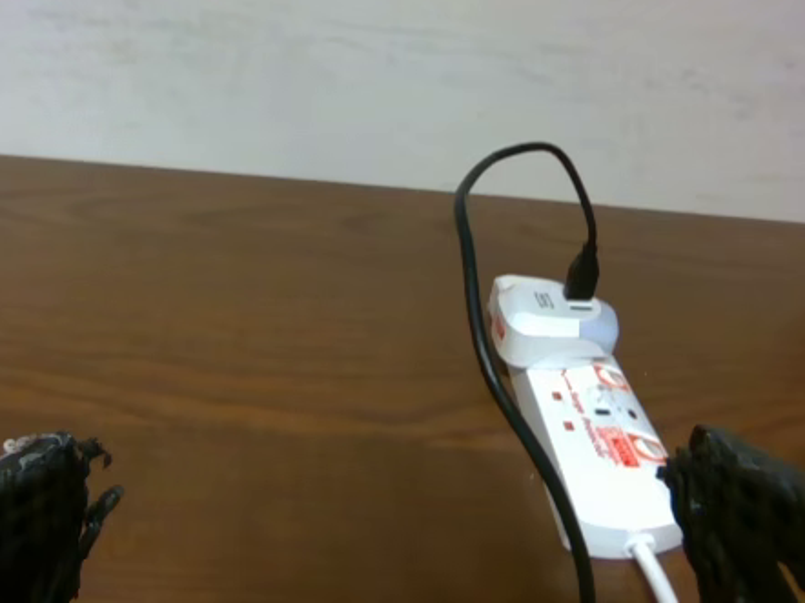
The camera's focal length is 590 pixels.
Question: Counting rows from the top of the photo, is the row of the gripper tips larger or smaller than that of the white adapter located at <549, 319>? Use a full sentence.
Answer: The row number is larger for the gripper tips.

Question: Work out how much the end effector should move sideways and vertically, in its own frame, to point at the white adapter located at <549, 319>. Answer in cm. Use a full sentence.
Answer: To line the gripper up with the white adapter located at <549, 319> in its own frame, it should move 10.2cm right and 9.6cm down.

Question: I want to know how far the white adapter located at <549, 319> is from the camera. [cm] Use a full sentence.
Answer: The distance between the lens and the white adapter located at <549, 319> is 34.3cm.

